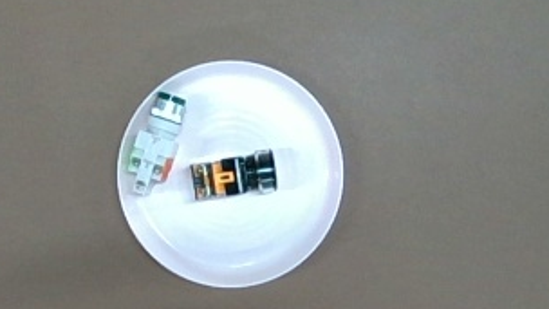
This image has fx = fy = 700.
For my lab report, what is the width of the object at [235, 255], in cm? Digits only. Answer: 18.7
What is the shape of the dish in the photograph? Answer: The dish is round.
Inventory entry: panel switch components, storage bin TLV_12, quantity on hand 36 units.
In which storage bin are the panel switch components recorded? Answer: The panel switch components are recorded in storage bin TLV_12.
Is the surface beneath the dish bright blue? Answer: No, it is greyish brown.
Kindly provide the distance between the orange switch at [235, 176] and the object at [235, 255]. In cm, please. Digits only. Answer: 7.5
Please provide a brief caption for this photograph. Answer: Two electrical components on a plate
